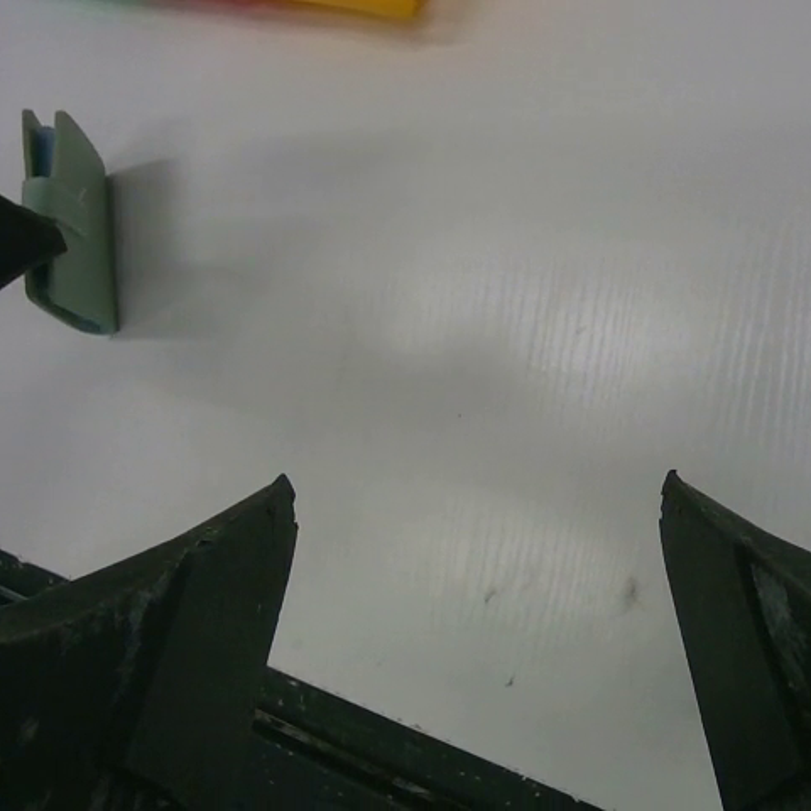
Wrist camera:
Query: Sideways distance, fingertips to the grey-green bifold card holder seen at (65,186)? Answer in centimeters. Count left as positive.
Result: 22.7
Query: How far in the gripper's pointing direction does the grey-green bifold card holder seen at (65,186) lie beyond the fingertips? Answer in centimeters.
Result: 23.9
